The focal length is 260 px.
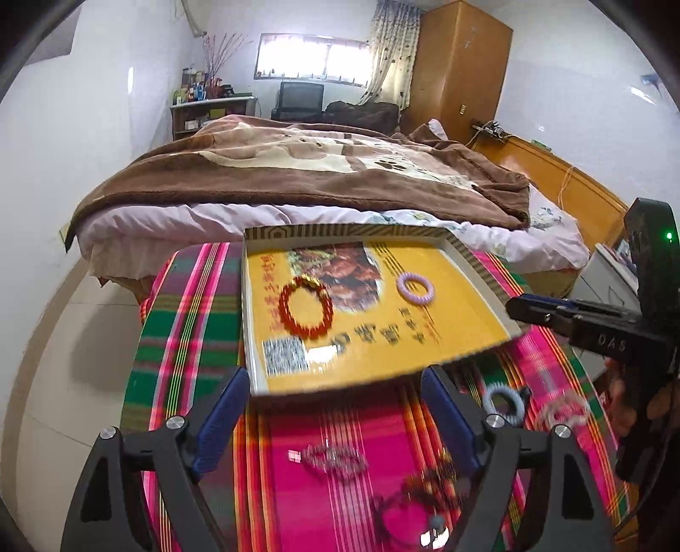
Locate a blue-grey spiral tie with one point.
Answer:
(504, 401)

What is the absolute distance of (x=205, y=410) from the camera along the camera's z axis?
0.078 metres

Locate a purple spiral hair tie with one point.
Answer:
(415, 289)

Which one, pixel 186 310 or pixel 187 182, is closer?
pixel 186 310

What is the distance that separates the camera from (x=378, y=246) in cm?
38.9

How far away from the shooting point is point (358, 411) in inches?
8.09

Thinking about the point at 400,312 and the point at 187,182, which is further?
the point at 187,182

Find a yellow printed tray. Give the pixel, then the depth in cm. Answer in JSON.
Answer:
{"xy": [340, 232], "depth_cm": 36.7}

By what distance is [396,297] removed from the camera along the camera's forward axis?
0.309m

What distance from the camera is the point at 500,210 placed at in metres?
0.865

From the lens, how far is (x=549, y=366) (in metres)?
0.264

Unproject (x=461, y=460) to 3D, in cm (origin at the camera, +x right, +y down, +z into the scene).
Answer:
(4.2, 5.5, 6.8)

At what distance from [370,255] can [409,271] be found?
0.060m

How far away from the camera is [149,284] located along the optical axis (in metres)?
0.501

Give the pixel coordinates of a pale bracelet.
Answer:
(561, 412)

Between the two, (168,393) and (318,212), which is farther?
(318,212)

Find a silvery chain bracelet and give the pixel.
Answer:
(336,459)

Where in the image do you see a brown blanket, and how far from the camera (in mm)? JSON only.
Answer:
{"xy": [298, 170], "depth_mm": 733}

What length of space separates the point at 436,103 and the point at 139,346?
234.2cm

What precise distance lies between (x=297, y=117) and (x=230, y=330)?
2504mm

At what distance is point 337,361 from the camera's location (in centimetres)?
23.5

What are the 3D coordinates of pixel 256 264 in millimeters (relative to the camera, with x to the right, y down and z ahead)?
(-102, -42, 320)

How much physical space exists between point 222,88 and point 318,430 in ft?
9.017
